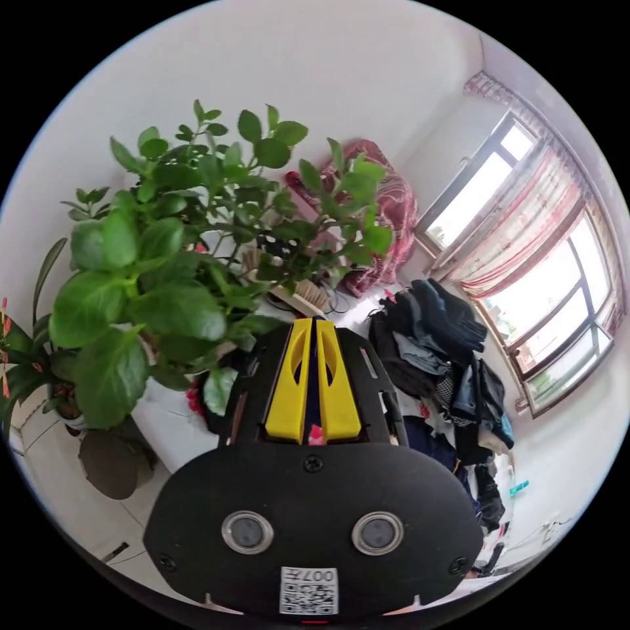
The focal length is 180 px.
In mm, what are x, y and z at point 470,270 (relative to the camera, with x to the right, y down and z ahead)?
(1324, -431, 1228)

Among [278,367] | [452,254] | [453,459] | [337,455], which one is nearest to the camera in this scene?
[337,455]

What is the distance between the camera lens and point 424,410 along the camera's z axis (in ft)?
2.103

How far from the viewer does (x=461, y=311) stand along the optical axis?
0.523 metres

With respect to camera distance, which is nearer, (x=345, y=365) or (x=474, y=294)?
(x=345, y=365)

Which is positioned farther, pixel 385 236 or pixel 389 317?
pixel 389 317

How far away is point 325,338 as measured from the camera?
0.350ft

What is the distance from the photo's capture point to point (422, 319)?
1.846ft

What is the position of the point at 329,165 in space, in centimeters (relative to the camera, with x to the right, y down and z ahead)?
(6.3, -80.6, 76.6)

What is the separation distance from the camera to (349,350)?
0.095m

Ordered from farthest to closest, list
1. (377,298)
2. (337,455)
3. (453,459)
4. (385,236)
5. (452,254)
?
(452,254) > (377,298) > (453,459) > (385,236) > (337,455)

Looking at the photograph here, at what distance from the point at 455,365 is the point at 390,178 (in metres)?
0.955

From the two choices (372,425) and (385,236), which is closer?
(372,425)

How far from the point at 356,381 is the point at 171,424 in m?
0.375

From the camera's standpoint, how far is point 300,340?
0.349ft

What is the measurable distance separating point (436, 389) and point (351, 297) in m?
0.572

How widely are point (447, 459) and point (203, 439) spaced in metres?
0.886

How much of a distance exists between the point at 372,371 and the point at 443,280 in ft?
5.797

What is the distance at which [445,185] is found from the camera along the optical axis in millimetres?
1033

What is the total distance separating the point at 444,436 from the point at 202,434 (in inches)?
34.81

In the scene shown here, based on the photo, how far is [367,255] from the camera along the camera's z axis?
0.273m

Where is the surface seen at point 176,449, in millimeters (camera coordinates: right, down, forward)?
(-256, 235, 226)

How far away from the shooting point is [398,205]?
75.5cm
